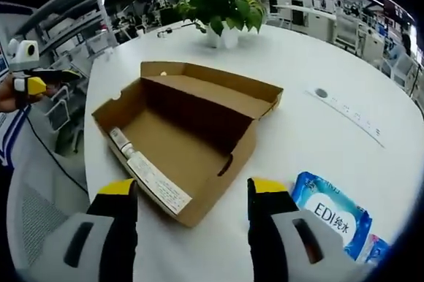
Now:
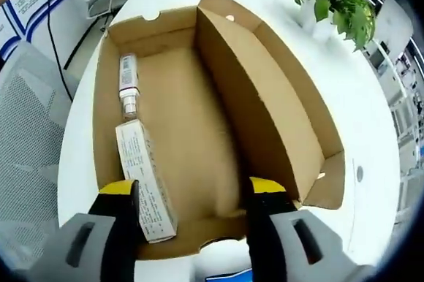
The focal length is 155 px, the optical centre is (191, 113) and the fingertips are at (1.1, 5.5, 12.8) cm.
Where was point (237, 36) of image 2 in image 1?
[174, 81]
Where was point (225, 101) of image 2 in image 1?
[190, 126]
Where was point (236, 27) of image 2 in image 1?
[170, 77]
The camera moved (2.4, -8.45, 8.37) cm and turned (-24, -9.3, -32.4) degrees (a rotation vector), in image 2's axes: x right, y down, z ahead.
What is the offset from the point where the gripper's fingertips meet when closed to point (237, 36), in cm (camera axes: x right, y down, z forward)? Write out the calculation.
Same point in image 1: (174, 81)
Lens distortion: too large to triangulate
Depth by eye ~ 20.3 cm
Right of the camera ~ 6.9 cm
Down from the camera ~ -11.5 cm
Offset = (right, down, depth) - fingertips = (6.9, -11.5, 20.3) - (1.1, 5.5, 12.8) = (5.8, -17.0, 7.5) cm
Is that point where the fingertips would close? no
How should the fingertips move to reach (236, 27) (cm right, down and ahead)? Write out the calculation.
Same point in image 1: (170, 77)
Lens distortion: too large to triangulate
Depth by eye ~ 23.3 cm
Right of the camera ~ 7.9 cm
Down from the camera ~ -15.1 cm
Offset = (right, down, depth) - fingertips = (7.9, -15.1, 23.3) - (1.1, 5.5, 12.8) = (6.8, -20.6, 10.5) cm
Is that point where the fingertips would close? no
